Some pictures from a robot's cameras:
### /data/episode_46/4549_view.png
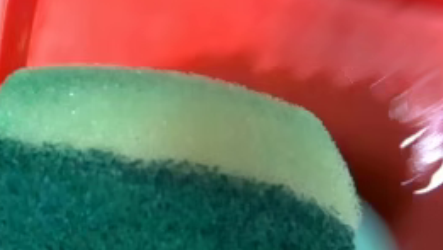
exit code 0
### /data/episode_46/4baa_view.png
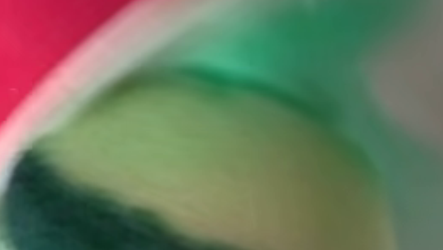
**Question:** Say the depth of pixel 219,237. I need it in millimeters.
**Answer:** 83mm.

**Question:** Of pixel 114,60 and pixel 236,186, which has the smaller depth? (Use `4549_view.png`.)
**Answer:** Pixel 236,186.

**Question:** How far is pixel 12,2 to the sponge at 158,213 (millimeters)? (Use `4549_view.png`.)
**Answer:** 146mm.

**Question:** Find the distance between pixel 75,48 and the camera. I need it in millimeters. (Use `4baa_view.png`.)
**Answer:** 78mm.

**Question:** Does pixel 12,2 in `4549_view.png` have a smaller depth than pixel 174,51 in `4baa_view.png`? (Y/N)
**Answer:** N.

